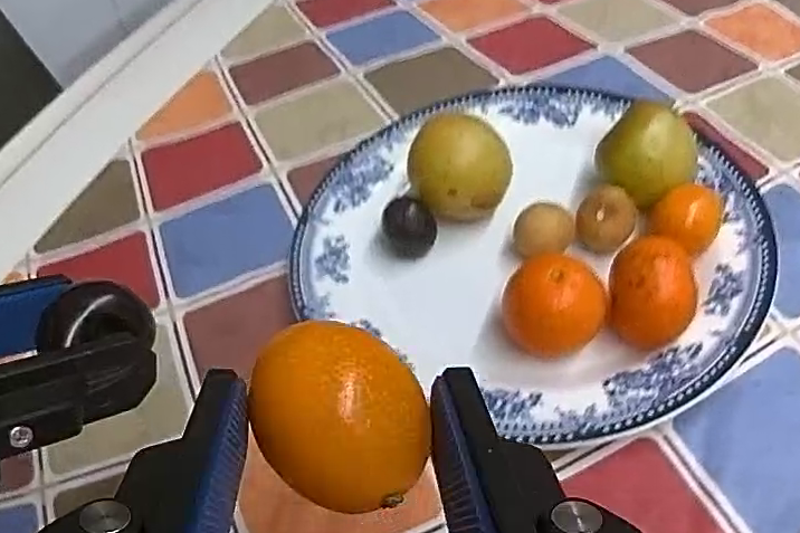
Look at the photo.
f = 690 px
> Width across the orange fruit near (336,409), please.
Approx. 3 cm.
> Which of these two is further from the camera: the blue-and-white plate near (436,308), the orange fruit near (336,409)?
The blue-and-white plate.
